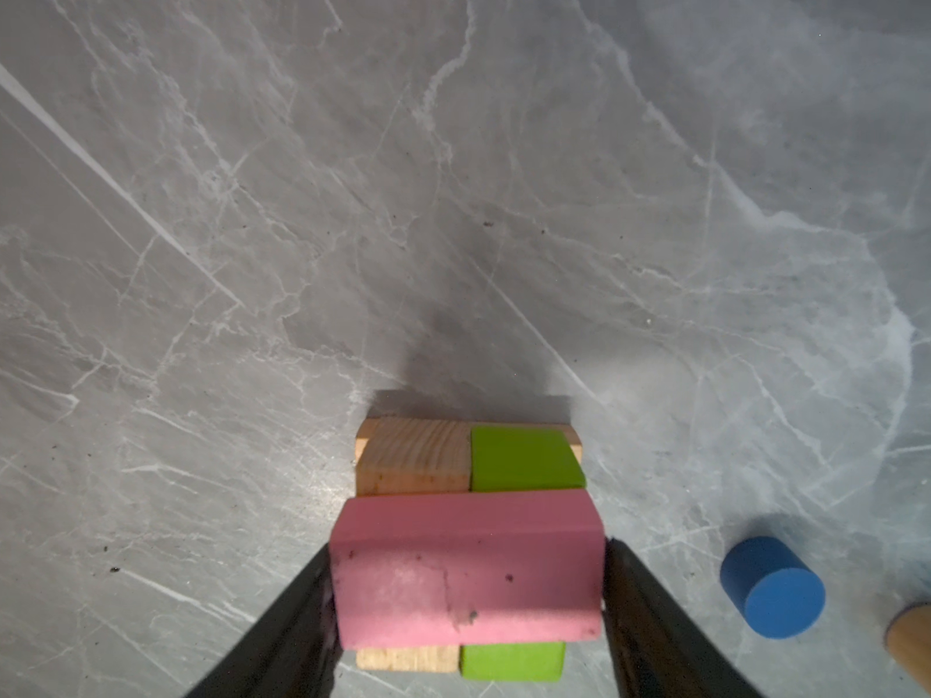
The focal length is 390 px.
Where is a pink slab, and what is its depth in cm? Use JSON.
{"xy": [465, 568], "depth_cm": 8.6}
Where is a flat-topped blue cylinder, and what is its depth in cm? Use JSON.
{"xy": [771, 585], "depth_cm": 14.2}
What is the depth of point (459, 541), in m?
0.09
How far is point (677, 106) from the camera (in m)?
0.12
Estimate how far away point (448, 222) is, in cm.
12.8
